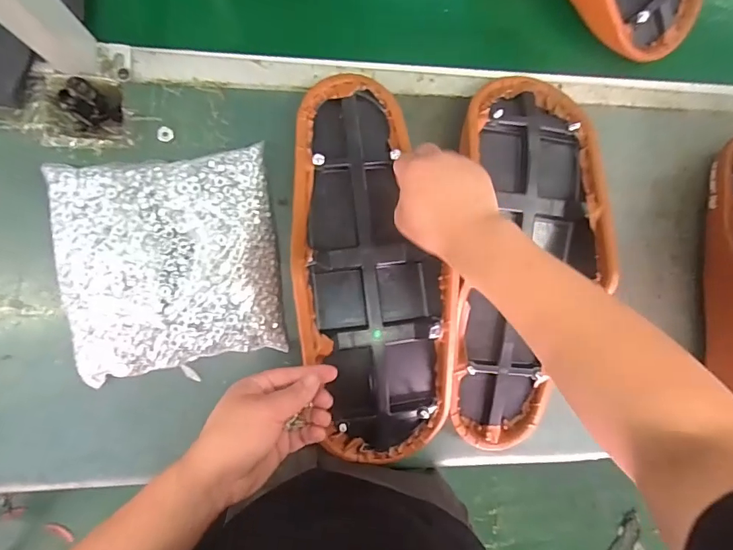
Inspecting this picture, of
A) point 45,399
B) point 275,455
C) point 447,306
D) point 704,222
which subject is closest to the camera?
point 275,455

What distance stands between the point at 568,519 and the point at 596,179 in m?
1.34

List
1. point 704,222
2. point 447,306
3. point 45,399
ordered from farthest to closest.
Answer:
point 704,222
point 45,399
point 447,306

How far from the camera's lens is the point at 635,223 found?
650mm

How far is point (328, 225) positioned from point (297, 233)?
0.05 meters

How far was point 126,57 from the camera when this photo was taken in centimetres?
54.2

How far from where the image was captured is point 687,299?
0.66 meters

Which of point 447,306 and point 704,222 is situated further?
point 704,222

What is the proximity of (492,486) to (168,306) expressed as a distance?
1.29 m

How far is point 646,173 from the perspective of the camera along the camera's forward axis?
2.132 feet

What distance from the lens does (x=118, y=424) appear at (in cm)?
57.0

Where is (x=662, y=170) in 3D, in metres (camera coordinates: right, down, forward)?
(0.426, -0.150, 0.655)

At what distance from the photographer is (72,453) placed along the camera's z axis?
56.8 cm

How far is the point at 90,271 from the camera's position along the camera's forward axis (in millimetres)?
499

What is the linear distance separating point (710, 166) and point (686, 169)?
0.03 m

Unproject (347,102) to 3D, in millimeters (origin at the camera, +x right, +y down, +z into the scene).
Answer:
(-22, -207, 547)

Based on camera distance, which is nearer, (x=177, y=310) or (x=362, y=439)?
(x=177, y=310)

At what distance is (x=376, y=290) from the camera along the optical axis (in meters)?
0.54

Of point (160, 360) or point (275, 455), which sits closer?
point (275, 455)

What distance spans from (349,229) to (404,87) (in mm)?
214

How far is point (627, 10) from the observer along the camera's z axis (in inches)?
22.75

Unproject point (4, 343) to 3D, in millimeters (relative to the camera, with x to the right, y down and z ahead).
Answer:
(-433, 82, 544)

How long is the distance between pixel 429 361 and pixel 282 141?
33.5 cm
